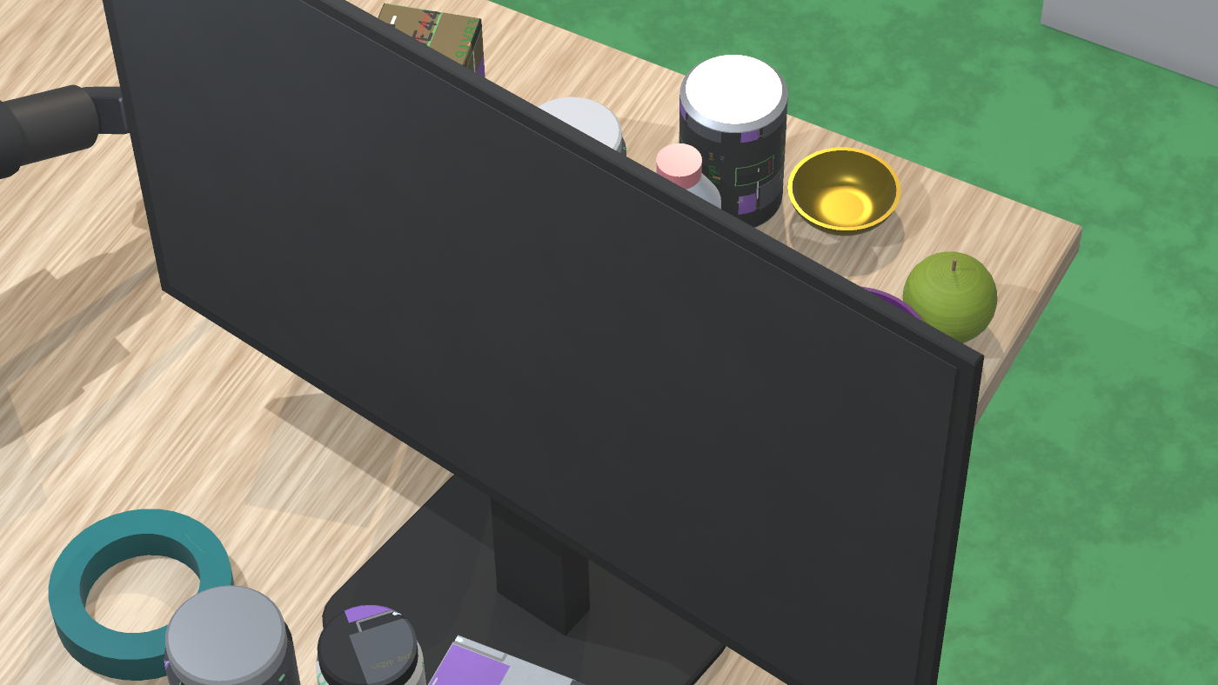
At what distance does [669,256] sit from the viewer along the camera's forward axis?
1.41 metres

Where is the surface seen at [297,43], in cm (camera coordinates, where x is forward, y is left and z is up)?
(150.1, 16.5, 15.9)

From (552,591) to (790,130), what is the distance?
47.2 cm

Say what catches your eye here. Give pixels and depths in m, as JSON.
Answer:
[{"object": "bowl", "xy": [844, 190], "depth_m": 2.021}, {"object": "monitor", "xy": [555, 358], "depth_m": 1.541}]

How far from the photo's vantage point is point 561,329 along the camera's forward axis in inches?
59.74

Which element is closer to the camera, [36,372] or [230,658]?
[230,658]

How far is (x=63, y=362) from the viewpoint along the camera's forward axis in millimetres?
1935

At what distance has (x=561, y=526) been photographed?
1663 mm

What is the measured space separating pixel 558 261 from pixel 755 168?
49.9 cm

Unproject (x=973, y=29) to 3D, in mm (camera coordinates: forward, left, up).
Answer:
(3397, -437, 375)

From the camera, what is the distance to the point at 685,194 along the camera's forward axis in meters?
1.37

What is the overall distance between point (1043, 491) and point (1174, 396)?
197mm

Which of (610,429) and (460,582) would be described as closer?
(610,429)

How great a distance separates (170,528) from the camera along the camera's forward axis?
71.50 inches

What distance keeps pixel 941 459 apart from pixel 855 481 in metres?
0.07

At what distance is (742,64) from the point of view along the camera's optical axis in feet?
6.41

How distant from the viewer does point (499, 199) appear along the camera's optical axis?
1.47m

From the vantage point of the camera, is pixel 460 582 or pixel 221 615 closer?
pixel 221 615
